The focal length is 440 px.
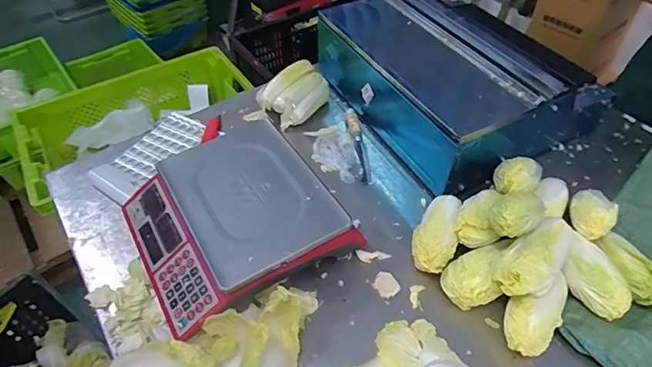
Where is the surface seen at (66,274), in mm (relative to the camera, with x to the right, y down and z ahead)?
(-869, 304, 1483)

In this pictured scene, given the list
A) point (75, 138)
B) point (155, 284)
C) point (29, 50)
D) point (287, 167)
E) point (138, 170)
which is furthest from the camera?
point (29, 50)

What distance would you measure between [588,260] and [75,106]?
1.20 metres

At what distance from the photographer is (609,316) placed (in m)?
0.62

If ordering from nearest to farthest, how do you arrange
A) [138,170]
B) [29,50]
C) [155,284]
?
[155,284], [138,170], [29,50]

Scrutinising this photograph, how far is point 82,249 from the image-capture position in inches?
29.83

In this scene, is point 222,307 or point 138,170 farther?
point 138,170

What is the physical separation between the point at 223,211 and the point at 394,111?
456 millimetres

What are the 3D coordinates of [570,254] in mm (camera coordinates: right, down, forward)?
(372, 107, 672)

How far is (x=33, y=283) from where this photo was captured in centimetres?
96.6

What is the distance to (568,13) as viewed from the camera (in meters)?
1.45

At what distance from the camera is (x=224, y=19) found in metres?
2.40

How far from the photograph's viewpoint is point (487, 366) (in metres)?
0.63

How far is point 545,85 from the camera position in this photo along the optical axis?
774mm

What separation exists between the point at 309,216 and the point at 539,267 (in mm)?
332

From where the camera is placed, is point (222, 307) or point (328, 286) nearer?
point (222, 307)

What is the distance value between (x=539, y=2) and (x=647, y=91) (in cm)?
63.7

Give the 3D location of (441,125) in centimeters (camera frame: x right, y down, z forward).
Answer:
(18.6, -9.3, 70.8)

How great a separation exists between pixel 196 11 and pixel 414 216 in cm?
186.2

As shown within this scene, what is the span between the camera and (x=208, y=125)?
94.5 cm

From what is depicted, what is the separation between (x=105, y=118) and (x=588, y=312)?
1.15m

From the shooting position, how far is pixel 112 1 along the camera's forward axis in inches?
83.06

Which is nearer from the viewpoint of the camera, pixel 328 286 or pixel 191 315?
pixel 191 315
